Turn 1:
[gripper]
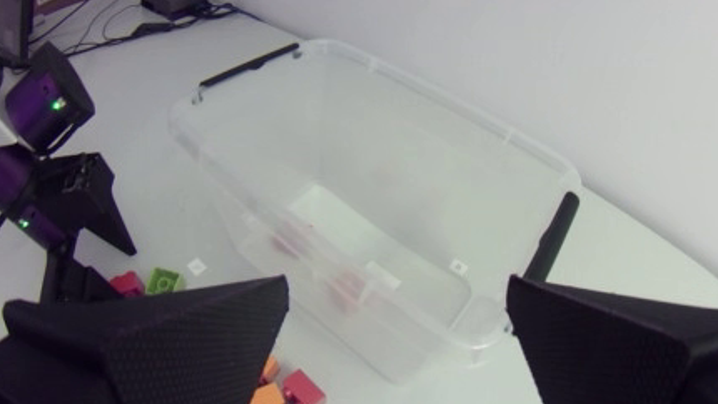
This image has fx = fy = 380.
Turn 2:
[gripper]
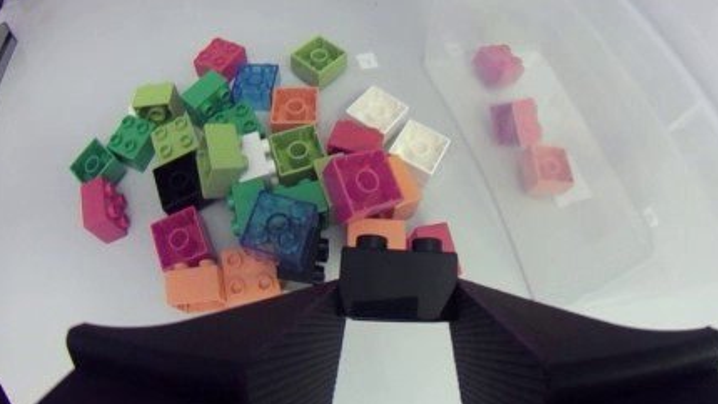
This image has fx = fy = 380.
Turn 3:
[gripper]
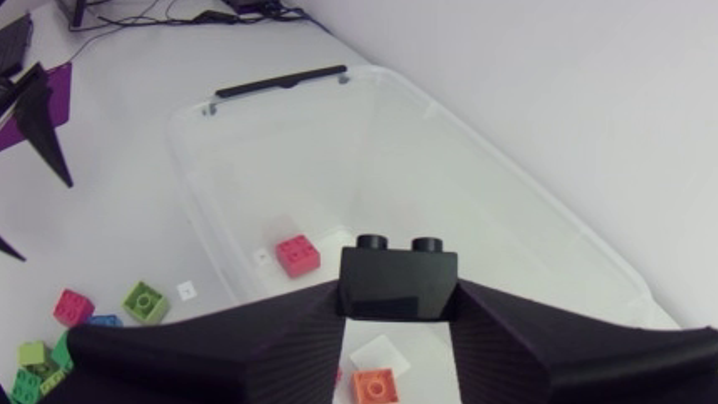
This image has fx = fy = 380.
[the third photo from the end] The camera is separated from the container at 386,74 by 0.333 m.
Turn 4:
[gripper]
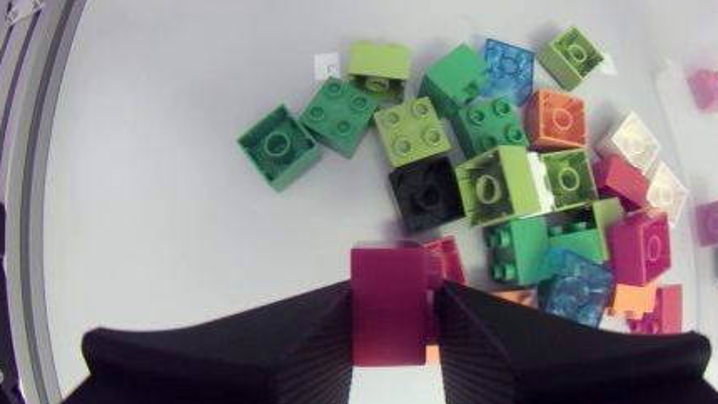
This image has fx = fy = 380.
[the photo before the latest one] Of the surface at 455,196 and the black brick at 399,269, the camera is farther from the surface at 455,196.
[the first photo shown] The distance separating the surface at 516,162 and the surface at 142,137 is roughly 0.507 m.
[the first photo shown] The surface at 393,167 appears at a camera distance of 0.378 m.
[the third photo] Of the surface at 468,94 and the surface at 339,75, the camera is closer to the surface at 339,75.
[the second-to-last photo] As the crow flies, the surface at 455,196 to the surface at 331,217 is 0.145 m.
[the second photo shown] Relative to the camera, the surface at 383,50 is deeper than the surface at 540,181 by 0.123 m.
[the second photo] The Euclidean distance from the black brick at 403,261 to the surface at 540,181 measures 0.125 m.
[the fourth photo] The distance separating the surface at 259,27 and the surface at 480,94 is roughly 0.147 m.
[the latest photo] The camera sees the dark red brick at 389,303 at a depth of 0.096 m.
